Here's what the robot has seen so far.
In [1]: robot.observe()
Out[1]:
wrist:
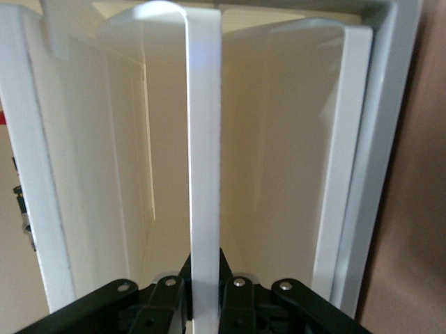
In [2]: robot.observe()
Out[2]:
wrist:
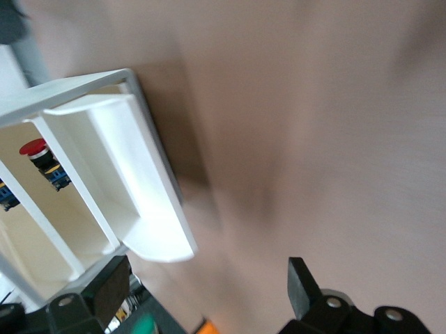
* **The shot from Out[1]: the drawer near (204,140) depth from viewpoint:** 100 millimeters
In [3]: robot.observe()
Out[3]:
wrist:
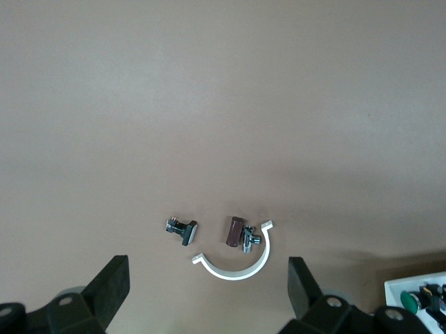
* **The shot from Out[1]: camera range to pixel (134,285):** 116 millimeters
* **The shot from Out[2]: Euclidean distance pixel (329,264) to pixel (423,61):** 263 millimeters
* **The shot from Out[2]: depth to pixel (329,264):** 354 millimeters
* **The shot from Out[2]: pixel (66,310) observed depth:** 98 millimeters
